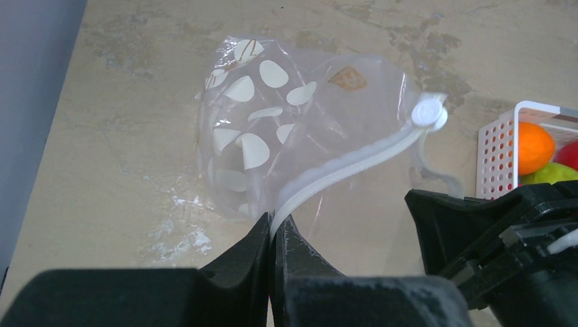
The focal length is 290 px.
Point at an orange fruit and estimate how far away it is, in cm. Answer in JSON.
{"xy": [536, 144], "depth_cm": 38.4}
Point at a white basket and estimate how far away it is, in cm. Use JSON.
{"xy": [557, 118], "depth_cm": 39.8}
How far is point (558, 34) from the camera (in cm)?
51.4
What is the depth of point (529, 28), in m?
0.511
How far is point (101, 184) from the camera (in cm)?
39.7
